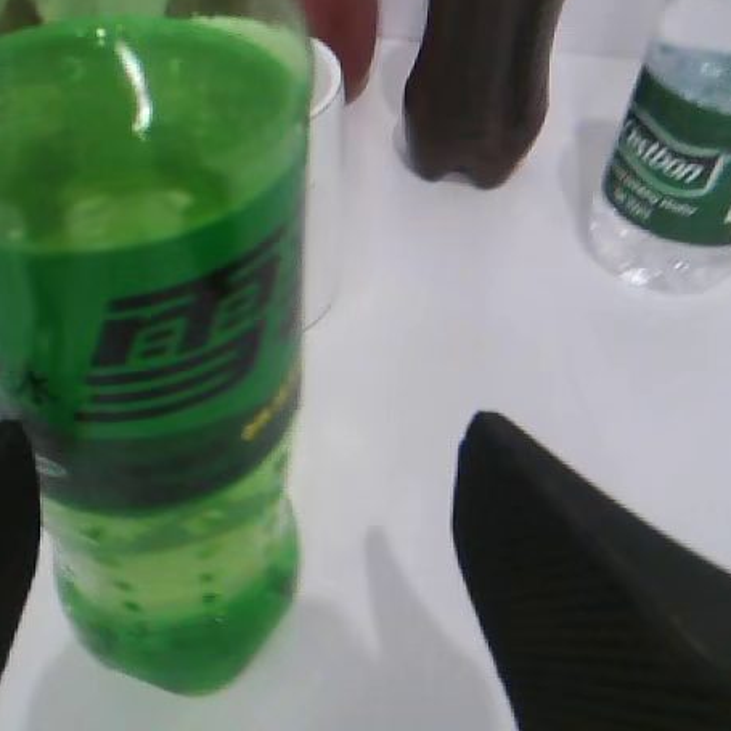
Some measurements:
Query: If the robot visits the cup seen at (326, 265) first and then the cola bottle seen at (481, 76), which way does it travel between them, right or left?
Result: Right
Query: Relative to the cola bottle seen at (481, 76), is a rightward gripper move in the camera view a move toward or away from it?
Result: Toward
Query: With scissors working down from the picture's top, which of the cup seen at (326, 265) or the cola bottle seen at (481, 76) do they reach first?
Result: The cola bottle
